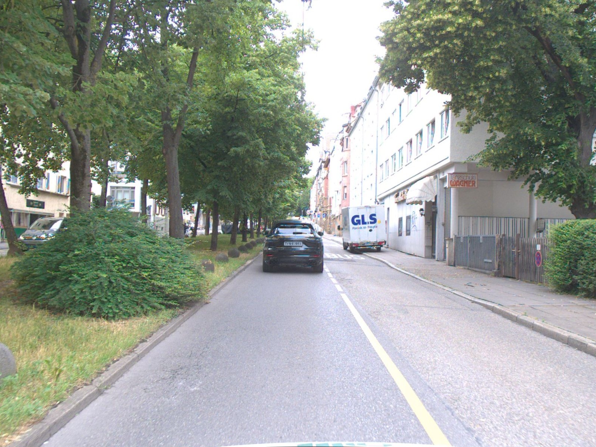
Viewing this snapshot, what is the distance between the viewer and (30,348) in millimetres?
6342

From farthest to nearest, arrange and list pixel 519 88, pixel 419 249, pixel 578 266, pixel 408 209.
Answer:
1. pixel 408 209
2. pixel 419 249
3. pixel 519 88
4. pixel 578 266

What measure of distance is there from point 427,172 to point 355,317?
67.3ft

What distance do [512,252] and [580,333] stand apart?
34.4ft

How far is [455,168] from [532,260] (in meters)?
8.24

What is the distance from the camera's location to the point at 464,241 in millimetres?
24012

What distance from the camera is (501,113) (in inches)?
703

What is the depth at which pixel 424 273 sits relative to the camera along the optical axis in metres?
22.0

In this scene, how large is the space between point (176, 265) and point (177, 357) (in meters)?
3.21

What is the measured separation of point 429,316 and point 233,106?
15495 mm

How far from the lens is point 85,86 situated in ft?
27.7

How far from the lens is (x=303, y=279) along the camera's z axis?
18.0 meters

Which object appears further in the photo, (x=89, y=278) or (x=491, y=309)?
(x=491, y=309)

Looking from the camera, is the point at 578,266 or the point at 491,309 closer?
the point at 491,309

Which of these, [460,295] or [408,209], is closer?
[460,295]

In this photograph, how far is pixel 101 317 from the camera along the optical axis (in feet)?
28.1

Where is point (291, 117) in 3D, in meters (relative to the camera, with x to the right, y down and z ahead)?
(-0.30, -4.54, 26.96)

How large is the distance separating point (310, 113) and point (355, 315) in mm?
19068

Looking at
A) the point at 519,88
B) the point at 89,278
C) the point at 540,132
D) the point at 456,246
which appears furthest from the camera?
the point at 456,246

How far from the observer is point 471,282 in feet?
59.6

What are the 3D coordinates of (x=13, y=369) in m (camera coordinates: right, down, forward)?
(-2.38, 1.17, 5.11)

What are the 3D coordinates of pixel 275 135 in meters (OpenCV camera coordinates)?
(-1.00, -3.80, 27.38)

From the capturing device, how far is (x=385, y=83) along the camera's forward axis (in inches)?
716
